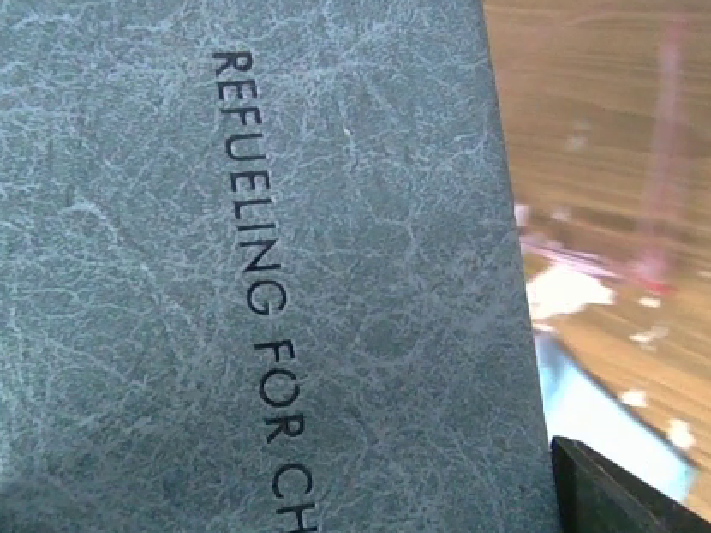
From the lens, the surface at 31,278 is about 0.074 metres away.
A string stretched from the surface at 292,235 to the surface at 172,395 would measure 0.024 metres.
Seen from the camera, the surface at 292,235 lies at a depth of 0.083 metres.
Looking through the camera, the surface at 427,115 is about 0.091 metres away.
Relative to the camera, the surface at 113,365 sits at a depth of 0.075 metres.
The depth of the surface at 21,221 is 0.074 metres.
